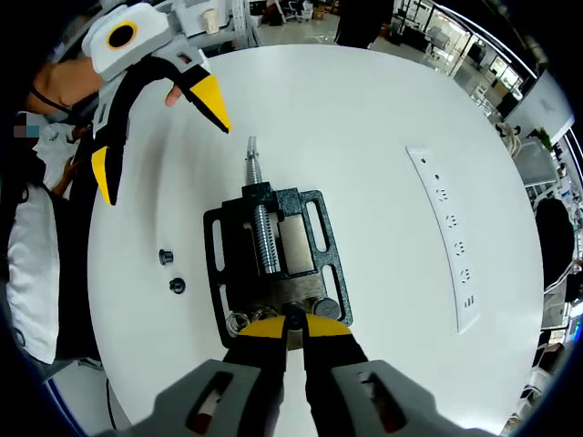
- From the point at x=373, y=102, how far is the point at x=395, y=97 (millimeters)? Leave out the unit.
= 78
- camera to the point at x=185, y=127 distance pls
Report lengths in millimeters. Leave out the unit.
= 256
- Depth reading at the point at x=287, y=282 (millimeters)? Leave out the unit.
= 149
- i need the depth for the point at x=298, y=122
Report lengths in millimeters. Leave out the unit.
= 257
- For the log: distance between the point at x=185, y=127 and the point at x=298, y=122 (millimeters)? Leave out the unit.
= 190
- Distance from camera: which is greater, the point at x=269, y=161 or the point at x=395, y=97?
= point at x=395, y=97
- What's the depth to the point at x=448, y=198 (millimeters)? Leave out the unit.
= 227
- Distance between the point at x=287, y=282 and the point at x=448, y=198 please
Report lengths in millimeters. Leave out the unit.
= 272
